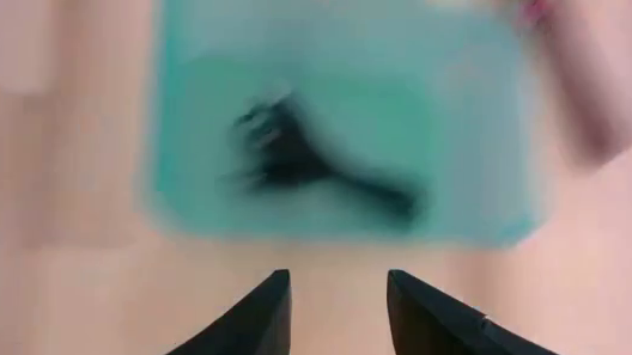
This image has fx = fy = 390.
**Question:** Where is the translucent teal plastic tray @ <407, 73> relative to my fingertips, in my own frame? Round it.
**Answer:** Right 5 cm, up 6 cm, forward 17 cm.

